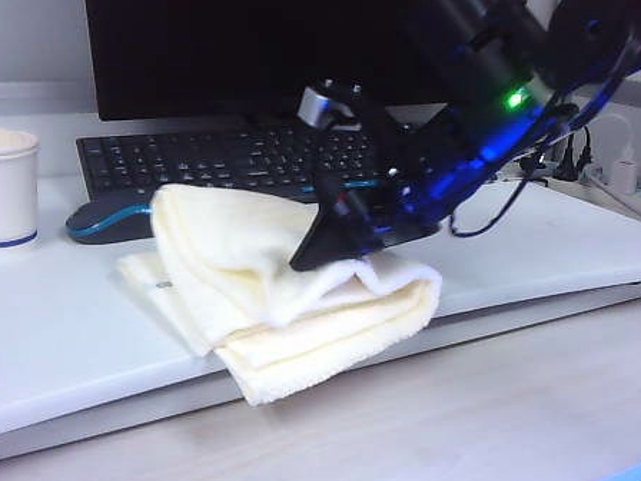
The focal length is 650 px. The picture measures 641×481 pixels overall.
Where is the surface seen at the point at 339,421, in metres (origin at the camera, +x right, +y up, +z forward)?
(0.013, -0.123, 0.436)

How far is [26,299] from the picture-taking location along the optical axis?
466 mm

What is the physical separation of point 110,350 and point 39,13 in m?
0.464

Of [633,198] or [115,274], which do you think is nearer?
[115,274]

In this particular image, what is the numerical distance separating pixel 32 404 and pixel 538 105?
0.340m

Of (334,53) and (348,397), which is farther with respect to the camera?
(334,53)

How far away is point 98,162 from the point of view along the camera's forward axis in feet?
2.225

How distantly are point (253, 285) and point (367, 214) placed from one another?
0.298 ft

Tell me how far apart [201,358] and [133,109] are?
38.3cm

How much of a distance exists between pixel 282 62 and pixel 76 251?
12.90 inches

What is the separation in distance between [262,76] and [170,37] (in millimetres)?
107

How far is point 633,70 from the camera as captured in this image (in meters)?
0.375

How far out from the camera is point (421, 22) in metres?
0.424

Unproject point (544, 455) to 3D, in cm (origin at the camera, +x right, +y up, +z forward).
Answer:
(14.4, -13.9, 41.1)

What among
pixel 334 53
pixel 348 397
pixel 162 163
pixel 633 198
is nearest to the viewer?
pixel 348 397

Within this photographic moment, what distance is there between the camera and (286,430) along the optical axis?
42.5 centimetres

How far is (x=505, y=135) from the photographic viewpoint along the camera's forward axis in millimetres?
409

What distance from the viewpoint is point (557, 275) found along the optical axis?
1.786ft

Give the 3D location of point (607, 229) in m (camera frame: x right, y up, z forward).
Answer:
(0.294, 0.011, 0.660)

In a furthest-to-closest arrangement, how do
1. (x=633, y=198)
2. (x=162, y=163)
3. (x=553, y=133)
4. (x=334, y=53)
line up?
(x=633, y=198) → (x=334, y=53) → (x=162, y=163) → (x=553, y=133)

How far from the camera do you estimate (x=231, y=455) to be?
40.0 centimetres

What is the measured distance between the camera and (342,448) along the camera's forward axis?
16.13 inches

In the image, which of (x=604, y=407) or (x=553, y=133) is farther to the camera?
(x=604, y=407)
